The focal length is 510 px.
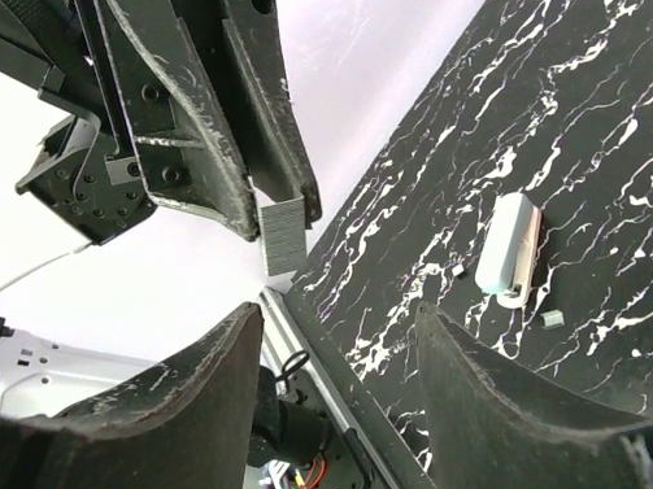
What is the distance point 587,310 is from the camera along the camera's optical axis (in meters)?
0.411

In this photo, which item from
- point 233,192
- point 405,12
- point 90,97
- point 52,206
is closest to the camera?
point 233,192

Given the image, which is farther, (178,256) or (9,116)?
(178,256)

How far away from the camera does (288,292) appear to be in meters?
0.785

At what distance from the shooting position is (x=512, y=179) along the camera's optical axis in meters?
0.538

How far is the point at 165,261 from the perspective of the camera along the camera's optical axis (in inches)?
30.37

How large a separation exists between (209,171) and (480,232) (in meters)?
0.429

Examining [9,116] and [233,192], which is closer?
[233,192]

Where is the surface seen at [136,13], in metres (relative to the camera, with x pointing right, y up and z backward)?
(-0.059, 0.072, -0.160)

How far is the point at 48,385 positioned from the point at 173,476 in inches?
16.57

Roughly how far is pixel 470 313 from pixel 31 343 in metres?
0.401

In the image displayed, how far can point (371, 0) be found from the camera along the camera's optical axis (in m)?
0.714

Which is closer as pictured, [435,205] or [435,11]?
[435,205]

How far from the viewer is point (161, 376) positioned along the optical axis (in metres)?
0.093

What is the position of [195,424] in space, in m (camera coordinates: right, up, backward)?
(-0.021, -0.028, -0.080)

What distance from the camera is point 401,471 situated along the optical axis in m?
0.482

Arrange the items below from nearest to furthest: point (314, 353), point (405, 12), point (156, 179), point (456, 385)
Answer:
point (456, 385) → point (156, 179) → point (314, 353) → point (405, 12)

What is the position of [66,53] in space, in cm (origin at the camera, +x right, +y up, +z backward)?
(-12.5, 9.2, -24.8)

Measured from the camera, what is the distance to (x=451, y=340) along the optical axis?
0.108 metres

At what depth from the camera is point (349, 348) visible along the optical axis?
0.617 metres

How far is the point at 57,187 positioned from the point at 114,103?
0.402 feet

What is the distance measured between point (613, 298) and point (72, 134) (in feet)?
1.334

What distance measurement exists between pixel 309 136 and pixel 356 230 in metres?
0.162
